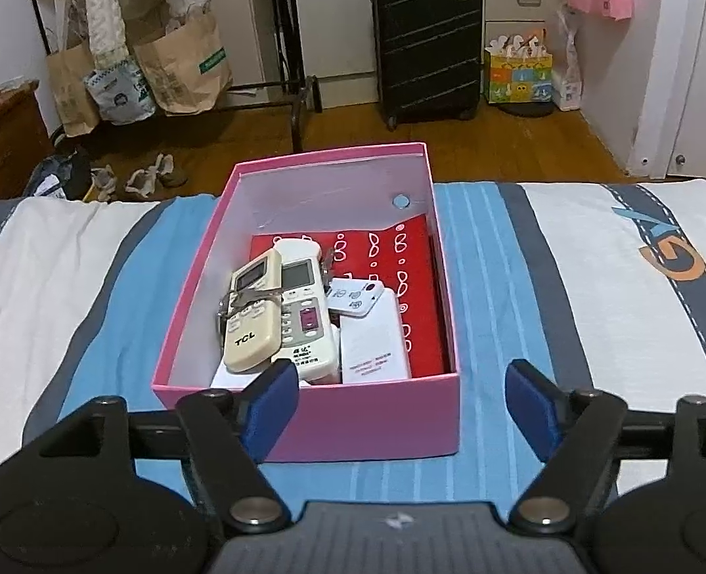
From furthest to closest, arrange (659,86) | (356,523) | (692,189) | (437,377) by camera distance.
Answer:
1. (659,86)
2. (692,189)
3. (437,377)
4. (356,523)

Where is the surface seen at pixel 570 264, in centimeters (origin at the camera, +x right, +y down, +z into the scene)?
(22.6, -2.2, 47.6)

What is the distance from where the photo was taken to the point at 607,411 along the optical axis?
88 millimetres

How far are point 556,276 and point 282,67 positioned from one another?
66.07 inches

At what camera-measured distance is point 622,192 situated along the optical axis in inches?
22.72

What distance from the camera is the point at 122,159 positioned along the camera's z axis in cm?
167.0

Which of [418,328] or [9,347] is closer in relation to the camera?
[418,328]

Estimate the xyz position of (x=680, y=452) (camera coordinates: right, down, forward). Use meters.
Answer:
(0.053, 0.028, 0.064)

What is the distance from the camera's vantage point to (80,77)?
1396 mm

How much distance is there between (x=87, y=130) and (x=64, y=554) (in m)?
1.855

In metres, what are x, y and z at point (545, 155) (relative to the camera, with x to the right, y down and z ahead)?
(0.615, -0.420, 1.451)

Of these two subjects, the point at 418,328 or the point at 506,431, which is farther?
the point at 418,328

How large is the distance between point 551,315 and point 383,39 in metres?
1.301

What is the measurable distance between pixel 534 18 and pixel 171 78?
4.358 feet

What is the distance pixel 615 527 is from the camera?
50mm

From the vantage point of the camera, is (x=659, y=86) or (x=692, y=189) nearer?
(x=692, y=189)

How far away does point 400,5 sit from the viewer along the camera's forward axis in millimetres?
1347

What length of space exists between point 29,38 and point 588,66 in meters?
2.072

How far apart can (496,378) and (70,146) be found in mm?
1912

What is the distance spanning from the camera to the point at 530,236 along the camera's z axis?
521 mm

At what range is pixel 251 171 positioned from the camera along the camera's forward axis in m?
0.507

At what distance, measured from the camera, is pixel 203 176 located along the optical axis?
1539mm

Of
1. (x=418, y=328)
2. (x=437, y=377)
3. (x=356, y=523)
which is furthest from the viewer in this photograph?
(x=418, y=328)
